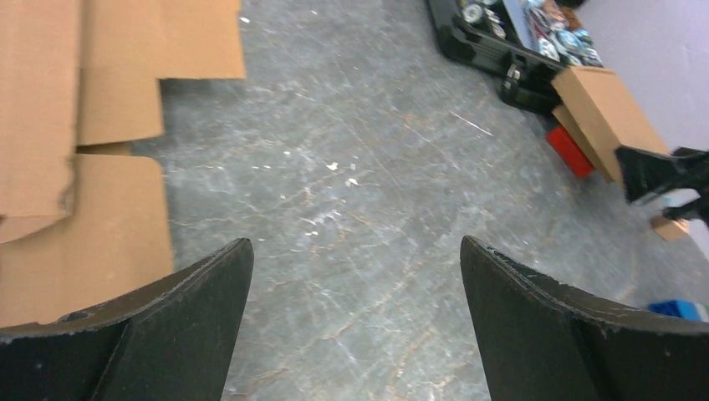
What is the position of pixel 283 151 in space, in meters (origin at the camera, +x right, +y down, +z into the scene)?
(-0.073, -0.047, 0.344)

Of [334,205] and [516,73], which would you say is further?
[516,73]

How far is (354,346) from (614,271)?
1.260 feet

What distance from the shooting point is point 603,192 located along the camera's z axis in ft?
1.796

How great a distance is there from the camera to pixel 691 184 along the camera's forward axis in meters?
0.348

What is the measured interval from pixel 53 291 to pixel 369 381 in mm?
214

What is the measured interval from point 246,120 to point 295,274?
15.4 centimetres

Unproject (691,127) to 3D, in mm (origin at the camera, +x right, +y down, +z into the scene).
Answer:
(566, -127, 611)

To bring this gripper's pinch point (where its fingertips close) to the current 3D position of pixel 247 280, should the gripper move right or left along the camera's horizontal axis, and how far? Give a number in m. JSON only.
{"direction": "left", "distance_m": 0.042}

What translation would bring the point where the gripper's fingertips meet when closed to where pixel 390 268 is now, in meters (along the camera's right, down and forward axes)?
(0.030, 0.043, 0.184)

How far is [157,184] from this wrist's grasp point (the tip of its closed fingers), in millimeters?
156

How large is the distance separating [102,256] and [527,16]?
0.650 m

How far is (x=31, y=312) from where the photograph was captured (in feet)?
0.621

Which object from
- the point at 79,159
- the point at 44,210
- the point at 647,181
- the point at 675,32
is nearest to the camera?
the point at 44,210

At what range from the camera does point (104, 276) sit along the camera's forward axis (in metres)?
0.208

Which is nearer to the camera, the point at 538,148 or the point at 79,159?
the point at 79,159

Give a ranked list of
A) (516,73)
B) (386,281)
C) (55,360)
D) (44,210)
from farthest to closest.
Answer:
(516,73), (386,281), (44,210), (55,360)

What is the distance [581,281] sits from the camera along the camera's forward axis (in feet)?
1.421

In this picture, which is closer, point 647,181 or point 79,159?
point 79,159

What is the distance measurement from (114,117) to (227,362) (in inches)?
7.67

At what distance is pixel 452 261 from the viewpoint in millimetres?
366

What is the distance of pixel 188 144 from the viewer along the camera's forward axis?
0.307m

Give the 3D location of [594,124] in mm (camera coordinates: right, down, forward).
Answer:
(312, -102, 476)

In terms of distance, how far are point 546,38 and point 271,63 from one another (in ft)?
1.485

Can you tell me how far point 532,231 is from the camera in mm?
438

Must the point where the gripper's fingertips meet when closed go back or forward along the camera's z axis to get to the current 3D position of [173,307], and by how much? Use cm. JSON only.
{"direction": "back", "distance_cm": 6.4}

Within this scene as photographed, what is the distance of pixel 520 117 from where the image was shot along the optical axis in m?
0.548
